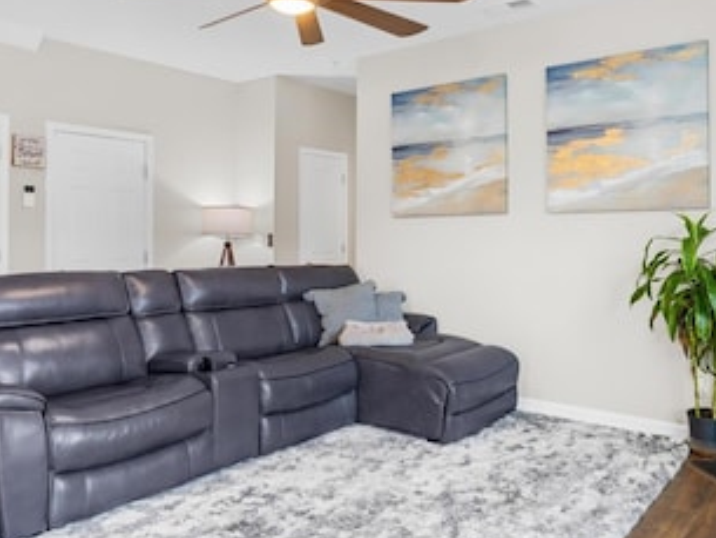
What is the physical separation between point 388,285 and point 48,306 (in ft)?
8.66

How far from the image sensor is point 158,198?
5.58 meters

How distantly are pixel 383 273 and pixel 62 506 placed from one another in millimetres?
3054

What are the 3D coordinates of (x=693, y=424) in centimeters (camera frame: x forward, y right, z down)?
(356, 179, 82)

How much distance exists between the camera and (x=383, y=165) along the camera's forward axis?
16.8ft

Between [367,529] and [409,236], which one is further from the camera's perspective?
[409,236]

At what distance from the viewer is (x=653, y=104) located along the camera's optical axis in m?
3.86

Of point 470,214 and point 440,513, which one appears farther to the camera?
point 470,214

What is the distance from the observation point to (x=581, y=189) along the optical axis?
4.14 meters

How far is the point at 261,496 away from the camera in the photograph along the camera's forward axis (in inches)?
116

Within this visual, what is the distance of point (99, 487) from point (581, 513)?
6.52ft

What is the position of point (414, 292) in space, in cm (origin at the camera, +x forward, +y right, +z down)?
(503, 43, 17)

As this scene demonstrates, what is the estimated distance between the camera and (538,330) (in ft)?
14.5

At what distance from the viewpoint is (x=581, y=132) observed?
13.6 feet

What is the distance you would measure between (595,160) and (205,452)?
9.34ft

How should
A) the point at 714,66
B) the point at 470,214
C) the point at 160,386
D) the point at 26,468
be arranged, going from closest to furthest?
the point at 26,468 → the point at 160,386 → the point at 714,66 → the point at 470,214

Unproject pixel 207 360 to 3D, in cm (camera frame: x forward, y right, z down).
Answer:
(332, -76, 46)

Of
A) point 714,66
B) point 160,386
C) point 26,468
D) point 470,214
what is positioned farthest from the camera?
point 470,214

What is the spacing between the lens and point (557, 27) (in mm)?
4221

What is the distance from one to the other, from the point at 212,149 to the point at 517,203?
2943mm

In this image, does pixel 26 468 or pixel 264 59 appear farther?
pixel 264 59

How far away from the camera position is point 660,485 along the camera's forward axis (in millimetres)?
3145

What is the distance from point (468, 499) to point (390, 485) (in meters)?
0.37
